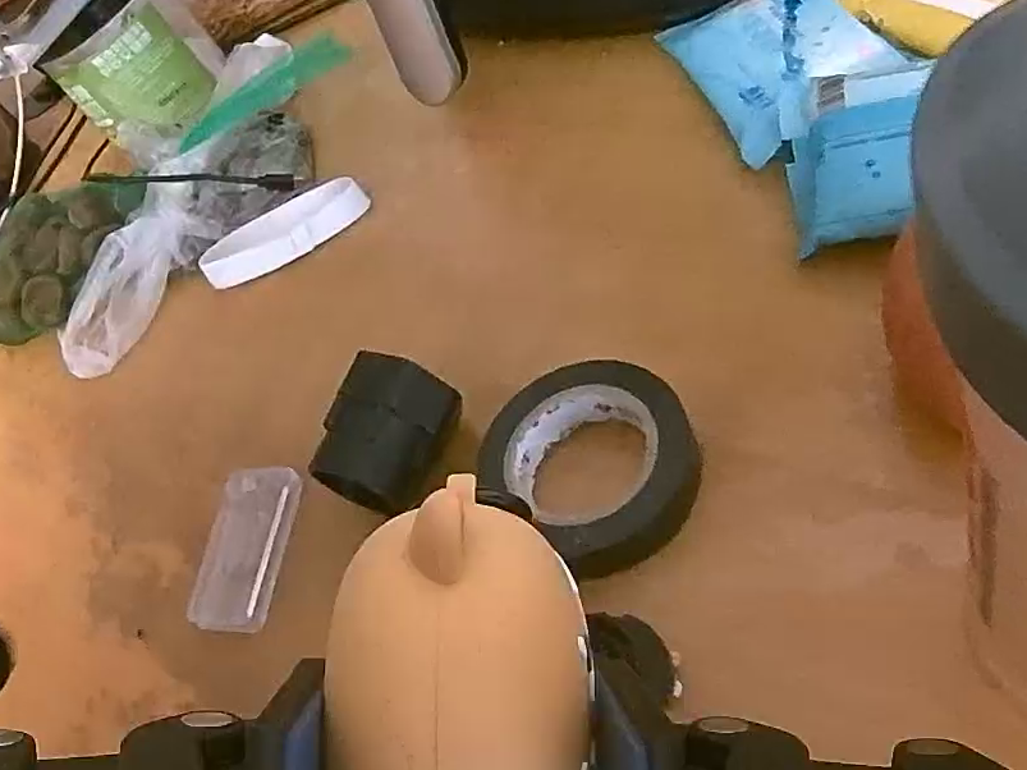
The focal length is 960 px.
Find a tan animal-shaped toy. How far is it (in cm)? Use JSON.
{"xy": [459, 652], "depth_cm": 11.6}
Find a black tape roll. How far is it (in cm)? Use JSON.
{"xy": [580, 393], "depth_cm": 32.1}
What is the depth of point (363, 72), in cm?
52.8
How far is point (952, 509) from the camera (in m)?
0.259
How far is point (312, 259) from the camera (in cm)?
45.3
